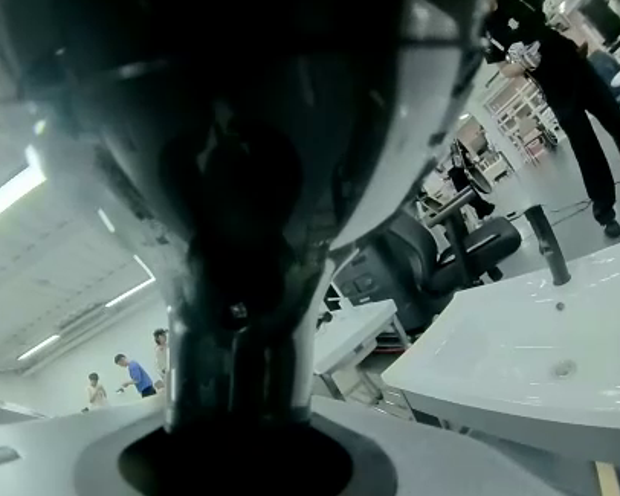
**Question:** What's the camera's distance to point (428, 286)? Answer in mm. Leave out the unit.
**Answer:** 1158

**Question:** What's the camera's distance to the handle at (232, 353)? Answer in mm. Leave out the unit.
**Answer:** 62

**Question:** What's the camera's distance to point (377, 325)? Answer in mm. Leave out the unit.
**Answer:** 988

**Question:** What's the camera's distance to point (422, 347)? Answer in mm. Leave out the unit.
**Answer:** 591

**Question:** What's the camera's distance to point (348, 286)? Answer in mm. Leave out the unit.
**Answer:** 1669

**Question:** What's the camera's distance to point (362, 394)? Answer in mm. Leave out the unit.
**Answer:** 1435

